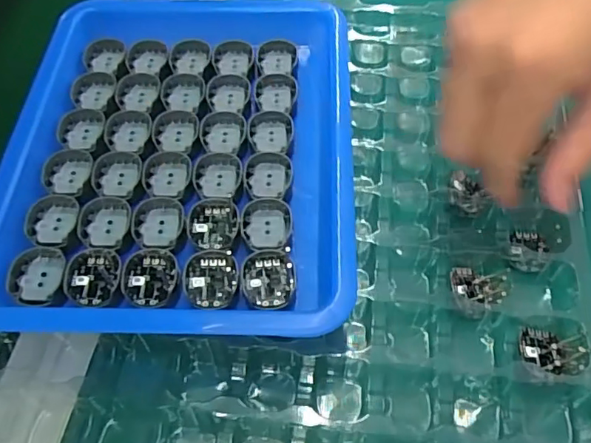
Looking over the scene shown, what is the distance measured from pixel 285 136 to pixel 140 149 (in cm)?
8.0

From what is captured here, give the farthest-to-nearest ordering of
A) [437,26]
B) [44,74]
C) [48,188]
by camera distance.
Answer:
[437,26]
[44,74]
[48,188]

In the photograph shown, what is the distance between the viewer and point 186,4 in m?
0.33

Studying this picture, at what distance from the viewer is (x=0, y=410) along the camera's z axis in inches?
9.50

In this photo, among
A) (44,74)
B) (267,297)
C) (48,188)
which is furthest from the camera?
(44,74)

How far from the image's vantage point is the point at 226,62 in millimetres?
323

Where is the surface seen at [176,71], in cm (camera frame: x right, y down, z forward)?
(-7.3, -9.2, 32.2)

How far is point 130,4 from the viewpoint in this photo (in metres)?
0.33

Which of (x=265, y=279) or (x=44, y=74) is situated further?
(x=44, y=74)

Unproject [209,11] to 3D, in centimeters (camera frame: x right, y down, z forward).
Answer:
(-5.3, -13.1, 32.8)

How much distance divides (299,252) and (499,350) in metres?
0.11

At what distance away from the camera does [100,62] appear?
0.33 m

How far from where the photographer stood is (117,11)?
0.33 meters

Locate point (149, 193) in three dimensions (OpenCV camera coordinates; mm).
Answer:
(-75, -14, 272)

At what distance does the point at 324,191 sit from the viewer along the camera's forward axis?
27.8 centimetres

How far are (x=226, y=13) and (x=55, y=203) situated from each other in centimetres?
15.6

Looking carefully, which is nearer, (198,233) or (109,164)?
(198,233)

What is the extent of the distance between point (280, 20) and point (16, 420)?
0.861 feet

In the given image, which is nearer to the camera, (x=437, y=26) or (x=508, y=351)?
(x=508, y=351)

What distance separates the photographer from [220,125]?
0.29 m

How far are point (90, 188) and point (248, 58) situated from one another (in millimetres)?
124

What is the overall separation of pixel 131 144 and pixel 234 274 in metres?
0.10

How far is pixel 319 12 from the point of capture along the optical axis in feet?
1.07
